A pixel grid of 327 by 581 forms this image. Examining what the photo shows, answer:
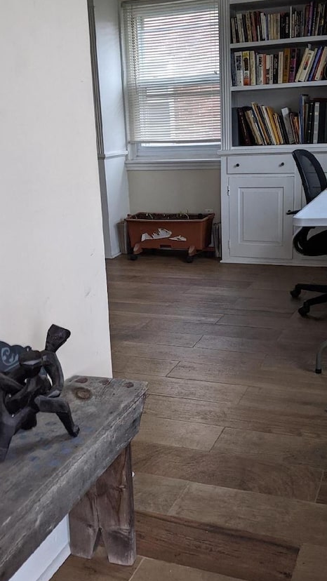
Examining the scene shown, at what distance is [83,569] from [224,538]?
390 millimetres

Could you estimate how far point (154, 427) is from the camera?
93.1 inches

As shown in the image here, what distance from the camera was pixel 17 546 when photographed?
3.52 ft

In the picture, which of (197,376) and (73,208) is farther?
(197,376)

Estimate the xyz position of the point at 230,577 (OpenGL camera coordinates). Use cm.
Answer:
(17, -73, -158)

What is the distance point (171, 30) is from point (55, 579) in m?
4.57

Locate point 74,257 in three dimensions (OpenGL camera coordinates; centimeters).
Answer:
(-23, 9, -162)

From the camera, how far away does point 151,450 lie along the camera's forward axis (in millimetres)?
2203

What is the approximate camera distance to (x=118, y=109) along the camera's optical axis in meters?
5.37

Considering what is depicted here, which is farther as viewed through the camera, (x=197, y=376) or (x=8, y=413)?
(x=197, y=376)

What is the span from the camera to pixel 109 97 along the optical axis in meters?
5.19

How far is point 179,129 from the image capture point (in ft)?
17.4

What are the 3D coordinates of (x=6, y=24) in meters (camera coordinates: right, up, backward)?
(-0.33, 0.56, -1.29)

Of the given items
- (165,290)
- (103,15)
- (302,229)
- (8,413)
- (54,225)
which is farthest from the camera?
(103,15)

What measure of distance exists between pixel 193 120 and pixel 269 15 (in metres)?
1.10

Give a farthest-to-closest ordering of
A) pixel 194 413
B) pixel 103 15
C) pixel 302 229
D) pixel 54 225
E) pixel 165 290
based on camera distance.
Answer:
1. pixel 103 15
2. pixel 165 290
3. pixel 302 229
4. pixel 194 413
5. pixel 54 225

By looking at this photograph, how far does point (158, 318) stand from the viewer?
3.64 m

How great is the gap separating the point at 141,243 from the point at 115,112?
1169 millimetres

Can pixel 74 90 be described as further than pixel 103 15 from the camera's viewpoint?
No

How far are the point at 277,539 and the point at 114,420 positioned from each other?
652 mm

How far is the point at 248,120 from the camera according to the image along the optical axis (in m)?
4.65

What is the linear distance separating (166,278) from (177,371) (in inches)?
68.5

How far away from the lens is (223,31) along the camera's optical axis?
14.8 ft
